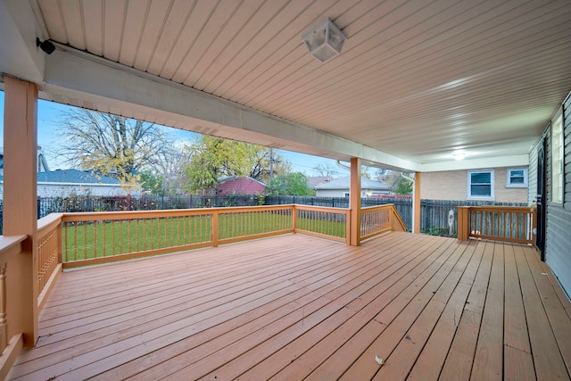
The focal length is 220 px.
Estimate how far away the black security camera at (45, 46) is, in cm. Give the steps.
Opposite edges: (36, 37), (54, 51)
True size ~ 17.9 cm
Apparent size = sqrt((54 - 36)**2 + (51 - 37)**2) = 23 px
Distance from the camera = focal length * true size / apparent size = 220 * 17.9 / 23 = 171.2 cm
